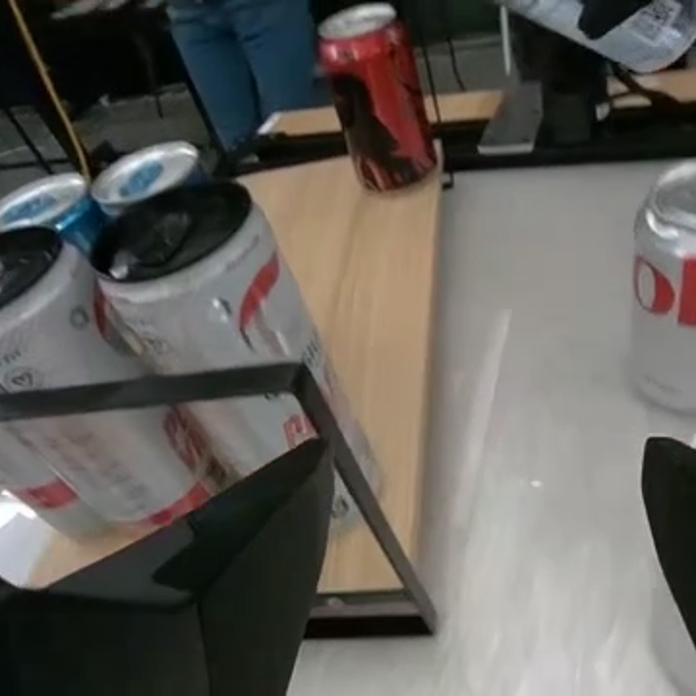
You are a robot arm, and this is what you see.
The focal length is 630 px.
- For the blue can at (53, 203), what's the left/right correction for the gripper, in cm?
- Something like 18.4 centimetres to the left.
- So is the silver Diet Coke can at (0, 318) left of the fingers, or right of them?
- Left, as far as I can tell.
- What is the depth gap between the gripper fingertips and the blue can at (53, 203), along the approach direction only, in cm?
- Approximately 19.8 centimetres.
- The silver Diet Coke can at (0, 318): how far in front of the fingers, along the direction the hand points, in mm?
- About 81 millimetres along the axis.
